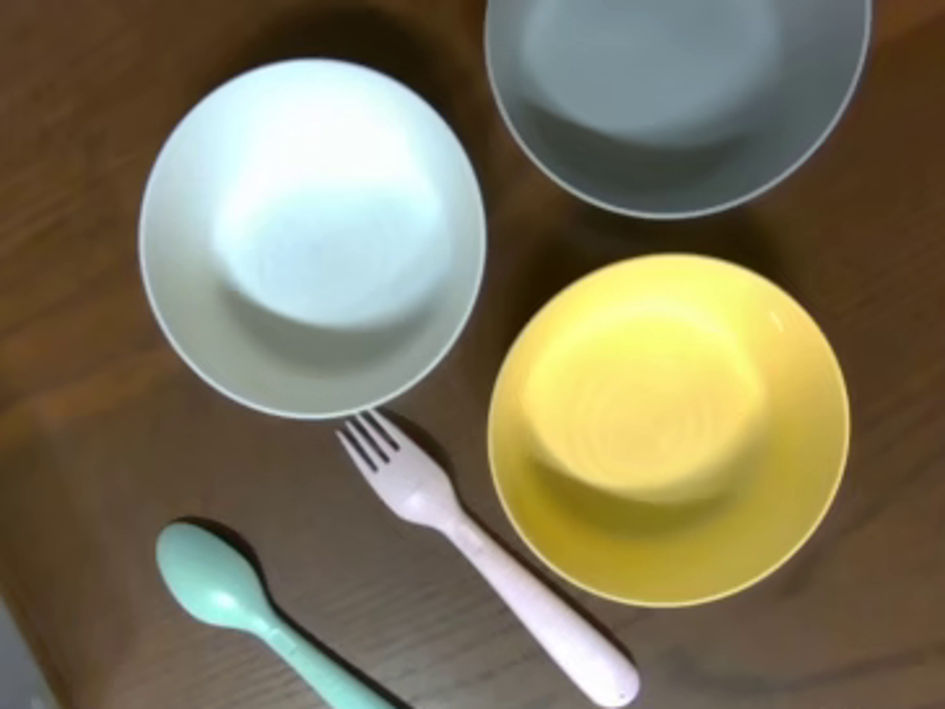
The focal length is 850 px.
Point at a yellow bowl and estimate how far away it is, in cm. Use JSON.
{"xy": [668, 432], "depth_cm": 32.5}
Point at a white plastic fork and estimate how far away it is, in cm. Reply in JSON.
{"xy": [395, 466], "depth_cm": 33.2}
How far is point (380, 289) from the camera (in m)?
0.330
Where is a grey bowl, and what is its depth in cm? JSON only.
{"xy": [673, 99], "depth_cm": 30.9}
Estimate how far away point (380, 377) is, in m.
0.311
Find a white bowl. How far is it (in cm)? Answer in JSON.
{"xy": [310, 211], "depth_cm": 32.8}
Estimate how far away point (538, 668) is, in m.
0.344
